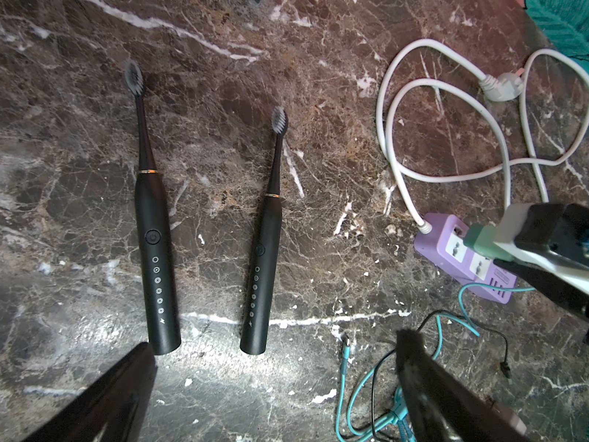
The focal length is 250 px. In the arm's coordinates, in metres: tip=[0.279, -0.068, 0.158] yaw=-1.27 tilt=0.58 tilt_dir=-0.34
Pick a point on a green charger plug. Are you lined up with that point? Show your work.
Green charger plug: pixel (481, 239)
Spot straight below the gripper: (216, 271)
Gap right in the picture ≈ 0.264 m
Gap up in the picture ≈ 0.024 m
Picture right, in the arm's axes = (cos(yaw), sin(yaw)) = (cos(-1.27), sin(-1.27)) = (0.296, -0.955)
Picture up, in the arm's axes = (-sin(yaw), cos(yaw)) = (0.955, 0.296)
Move = gap right × picture right + gap up × picture up = 0.264 × (0.296, -0.955) + 0.024 × (0.955, 0.296) = (0.101, -0.245) m
Goal = tip + move = (0.279, -0.068) + (0.101, -0.245) = (0.380, -0.313) m
Length of the move = √(0.101² + (-0.245)²) = 0.265 m
Lined up (within 0.02 m)? 0.265 ≥ 0.02, so no
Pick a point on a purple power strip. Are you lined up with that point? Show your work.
Purple power strip: pixel (438, 235)
Spot straight below the gripper: (216, 271)
Gap right in the picture ≈ 0.249 m
Gap up in the picture ≈ 0.025 m
Picture right, in the arm's axes = (cos(yaw), sin(yaw)) = (cos(-1.27), sin(-1.27)) = (0.296, -0.955)
Picture up, in the arm's axes = (-sin(yaw), cos(yaw)) = (0.955, 0.296)
Move = gap right × picture right + gap up × picture up = 0.249 × (0.296, -0.955) + 0.025 × (0.955, 0.296) = (0.098, -0.230) m
Goal = tip + move = (0.279, -0.068) + (0.098, -0.230) = (0.377, -0.298) m
Length of the move = √(0.098² + (-0.230)²) = 0.250 m
Lined up (within 0.02 m)? 0.250 ≥ 0.02, so no
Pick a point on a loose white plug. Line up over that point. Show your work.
Loose white plug: pixel (500, 86)
Spot straight below the gripper: (216, 271)
Gap right in the picture ≈ 0.369 m
Gap up in the picture ≈ 0.208 m
Picture right, in the arm's axes = (cos(yaw), sin(yaw)) = (cos(-1.27), sin(-1.27)) = (0.296, -0.955)
Picture up, in the arm's axes = (-sin(yaw), cos(yaw)) = (0.955, 0.296)
Move = gap right × picture right + gap up × picture up = 0.369 × (0.296, -0.955) + 0.208 × (0.955, 0.296) = (0.308, -0.291) m
Goal = tip + move = (0.279, -0.068) + (0.308, -0.291) = (0.587, -0.359) m
Length of the move = √(0.308² + (-0.291)²) = 0.424 m
Lined up before moving (within 0.02 m)? 0.424 ≥ 0.02, so no
